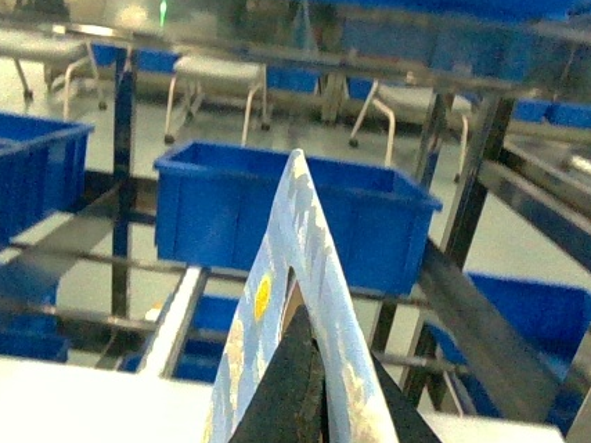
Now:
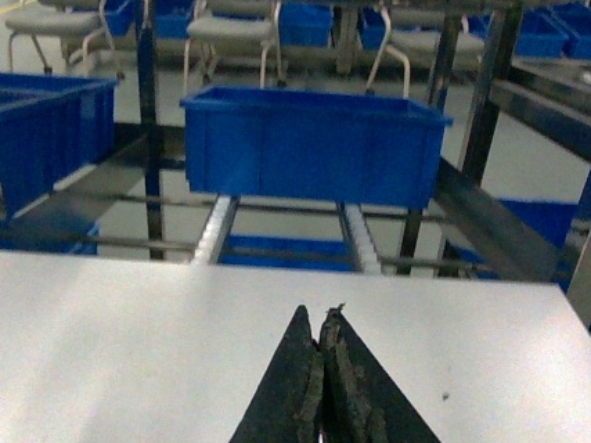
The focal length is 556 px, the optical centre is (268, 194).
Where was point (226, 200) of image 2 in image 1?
[195, 272]
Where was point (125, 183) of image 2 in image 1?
[90, 238]
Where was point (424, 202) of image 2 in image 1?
[406, 289]
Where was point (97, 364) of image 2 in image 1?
out of view
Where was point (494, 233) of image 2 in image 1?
[481, 334]
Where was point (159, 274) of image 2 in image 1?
[102, 393]
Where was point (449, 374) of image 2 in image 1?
out of view
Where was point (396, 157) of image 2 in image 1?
[380, 239]
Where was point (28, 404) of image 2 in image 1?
out of view
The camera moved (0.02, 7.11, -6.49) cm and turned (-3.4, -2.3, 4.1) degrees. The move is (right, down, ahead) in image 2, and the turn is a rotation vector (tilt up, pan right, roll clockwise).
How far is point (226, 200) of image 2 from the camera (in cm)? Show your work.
Match in image 1: (195, 272)
Lens distortion: small
Corrected for the turn = (195, 272) rotated by (3.4, 2.3, -4.1) degrees = (223, 243)
Disparity in y = 243 − 200 = 43 px
Pixels from centre = 243 − 194 = 49 px
Depth = (focal length × move down − pixels from centre × move ahead) ÷ disparity = (556 × 7.11 − 49 × (-6.49)) ÷ 43 = (3953.16 − (-318.01)) ÷ 43 = 4271.17 ÷ 43 = 99.3 cm
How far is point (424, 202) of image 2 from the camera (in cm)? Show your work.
Match in image 1: (406, 289)
Lens distortion: small
Corrected for the turn = (406, 289) rotated by (3.4, 2.3, -4.1) degrees = (434, 245)
Disparity in y = 245 − 202 = 43 px
Pixels from centre = 245 − 194 = 51 px
Depth = (focal length × move down − pixels from centre × move ahead) ÷ disparity = (556 × 7.11 − 51 × (-6.49)) ÷ 43 = (3953.16 − (-330.99)) ÷ 43 = 4284.15 ÷ 43 = 99.6 cm
